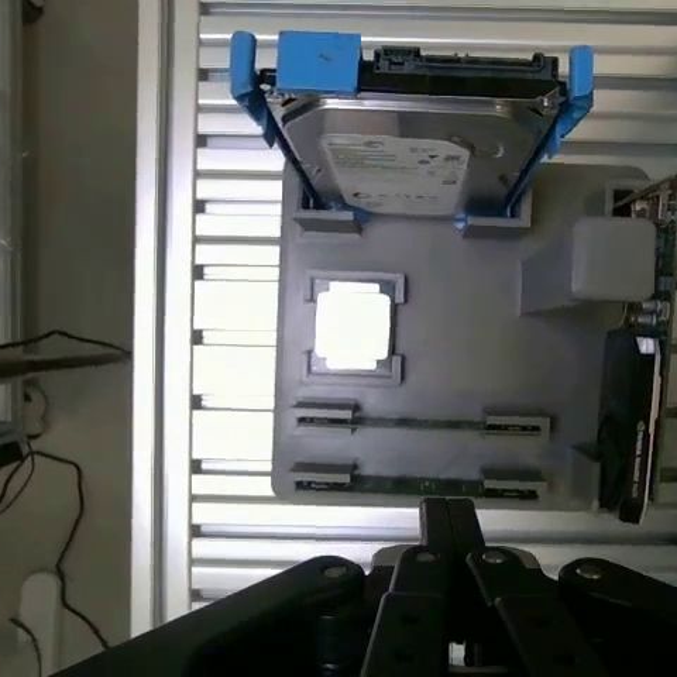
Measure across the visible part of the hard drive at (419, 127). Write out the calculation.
True span ≈ 11.1 cm
Endpoints: (253, 118), (564, 135)
Apparent span = √((564 - 253)² + (135 - 118)²) = 311 px
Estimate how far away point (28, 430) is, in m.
1.20
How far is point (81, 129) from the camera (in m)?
1.18
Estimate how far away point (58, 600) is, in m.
1.23
